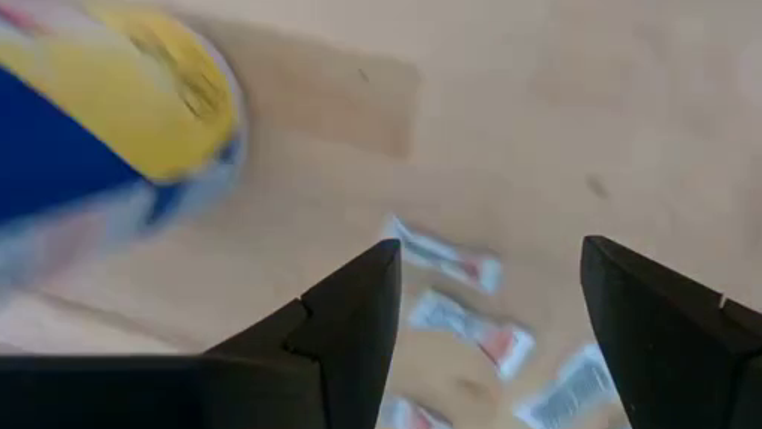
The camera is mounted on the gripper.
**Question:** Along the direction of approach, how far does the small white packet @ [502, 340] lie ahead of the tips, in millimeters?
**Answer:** 112 millimeters

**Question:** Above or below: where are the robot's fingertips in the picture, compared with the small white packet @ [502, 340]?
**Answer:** above

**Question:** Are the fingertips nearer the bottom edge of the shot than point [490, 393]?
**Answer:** no

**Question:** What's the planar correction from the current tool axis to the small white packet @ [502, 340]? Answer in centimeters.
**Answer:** right by 2.1 centimeters, down by 11.7 centimeters

